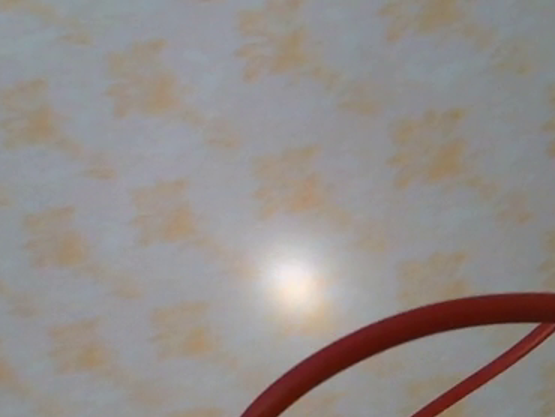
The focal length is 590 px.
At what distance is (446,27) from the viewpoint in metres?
0.374

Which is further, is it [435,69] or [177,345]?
[177,345]

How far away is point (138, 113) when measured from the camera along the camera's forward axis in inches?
16.21

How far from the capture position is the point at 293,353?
1.444 ft

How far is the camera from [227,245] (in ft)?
1.399

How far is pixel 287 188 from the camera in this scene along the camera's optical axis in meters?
0.411

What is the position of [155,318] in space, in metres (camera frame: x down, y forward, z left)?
(0.086, 0.449, 0.096)

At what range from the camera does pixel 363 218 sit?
0.409 metres

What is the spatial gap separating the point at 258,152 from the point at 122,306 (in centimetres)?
16.5

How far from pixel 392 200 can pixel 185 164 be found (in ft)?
0.476

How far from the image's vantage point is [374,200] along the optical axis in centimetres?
40.5

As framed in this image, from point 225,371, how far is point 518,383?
21.2cm

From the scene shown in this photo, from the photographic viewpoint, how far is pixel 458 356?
42.3 centimetres

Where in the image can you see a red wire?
(486, 302)

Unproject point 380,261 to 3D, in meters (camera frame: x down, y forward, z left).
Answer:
(0.037, 0.414, -0.071)

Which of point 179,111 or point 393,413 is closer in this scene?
point 179,111

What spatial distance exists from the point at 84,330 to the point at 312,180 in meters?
0.222

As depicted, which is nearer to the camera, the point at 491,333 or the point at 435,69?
the point at 435,69
